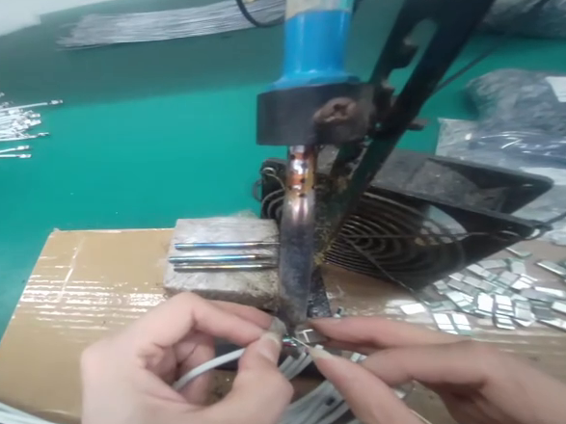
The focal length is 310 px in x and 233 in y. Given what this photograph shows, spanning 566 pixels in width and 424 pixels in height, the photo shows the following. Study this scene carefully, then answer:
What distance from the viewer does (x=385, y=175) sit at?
0.177 metres

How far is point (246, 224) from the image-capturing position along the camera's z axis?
224 millimetres

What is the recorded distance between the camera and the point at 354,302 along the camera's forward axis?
251mm

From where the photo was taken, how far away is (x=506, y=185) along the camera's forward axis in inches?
7.37

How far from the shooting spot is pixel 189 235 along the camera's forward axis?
211 millimetres

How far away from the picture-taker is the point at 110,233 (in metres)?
0.266

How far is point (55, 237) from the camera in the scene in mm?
257

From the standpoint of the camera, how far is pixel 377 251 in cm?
22.1

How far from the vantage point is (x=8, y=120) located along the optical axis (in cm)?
37.1

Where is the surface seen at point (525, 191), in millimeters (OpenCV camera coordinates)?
(103, -13, 187)

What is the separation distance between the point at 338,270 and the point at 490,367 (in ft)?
0.462

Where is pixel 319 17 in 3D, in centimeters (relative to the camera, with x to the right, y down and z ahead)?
(0.8, -7.0, 9.1)

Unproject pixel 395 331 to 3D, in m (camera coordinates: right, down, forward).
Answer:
(0.042, 0.064, 0.147)
